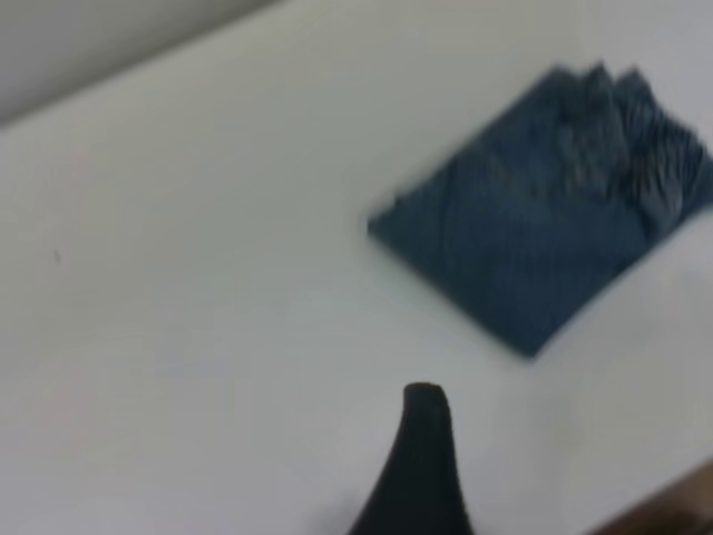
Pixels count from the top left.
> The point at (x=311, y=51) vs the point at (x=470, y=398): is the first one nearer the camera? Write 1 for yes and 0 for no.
0
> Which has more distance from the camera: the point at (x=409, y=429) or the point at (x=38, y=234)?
point at (x=38, y=234)
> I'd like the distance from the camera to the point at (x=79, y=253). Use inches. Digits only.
23.0
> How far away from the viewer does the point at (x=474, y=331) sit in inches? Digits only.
21.9
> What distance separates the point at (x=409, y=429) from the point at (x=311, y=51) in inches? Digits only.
24.2
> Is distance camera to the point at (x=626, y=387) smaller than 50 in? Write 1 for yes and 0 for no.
1
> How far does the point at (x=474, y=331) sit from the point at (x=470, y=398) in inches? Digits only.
2.2
